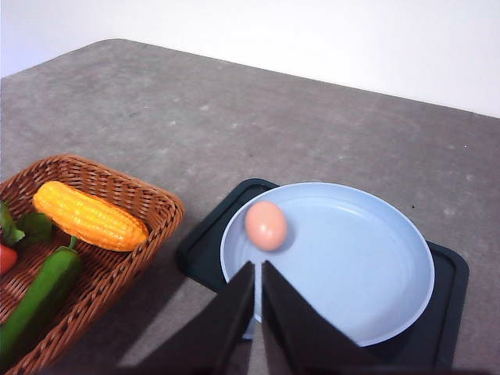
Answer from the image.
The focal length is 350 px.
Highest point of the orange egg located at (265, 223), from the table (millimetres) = 48
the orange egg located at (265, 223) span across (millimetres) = 43
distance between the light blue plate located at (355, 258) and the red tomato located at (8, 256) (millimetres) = 338
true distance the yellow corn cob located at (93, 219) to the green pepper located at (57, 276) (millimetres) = 61
